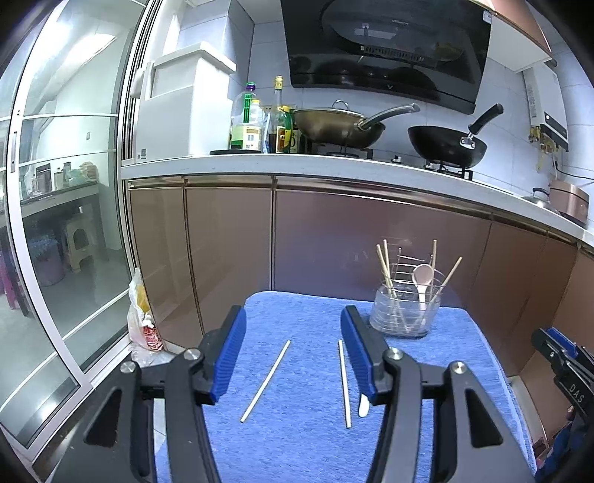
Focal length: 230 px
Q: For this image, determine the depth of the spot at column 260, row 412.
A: 26.0 cm.
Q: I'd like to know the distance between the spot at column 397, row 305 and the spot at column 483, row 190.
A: 34.2 cm.
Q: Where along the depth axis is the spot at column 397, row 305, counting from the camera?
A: 39.4 cm.
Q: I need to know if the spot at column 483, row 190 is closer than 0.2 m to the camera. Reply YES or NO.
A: NO.
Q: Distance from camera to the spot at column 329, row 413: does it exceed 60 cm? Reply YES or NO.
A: NO.
